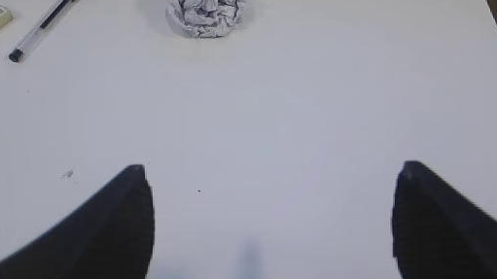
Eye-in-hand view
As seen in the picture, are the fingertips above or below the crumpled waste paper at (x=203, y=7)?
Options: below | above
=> below
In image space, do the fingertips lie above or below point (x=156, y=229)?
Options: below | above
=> above
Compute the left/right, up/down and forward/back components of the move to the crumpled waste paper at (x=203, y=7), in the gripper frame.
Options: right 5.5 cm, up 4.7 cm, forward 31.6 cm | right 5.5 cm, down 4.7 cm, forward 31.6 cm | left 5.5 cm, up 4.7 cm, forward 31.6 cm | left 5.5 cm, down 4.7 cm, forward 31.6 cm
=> left 5.5 cm, down 4.7 cm, forward 31.6 cm
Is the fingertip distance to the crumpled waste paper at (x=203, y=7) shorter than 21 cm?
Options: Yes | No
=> No
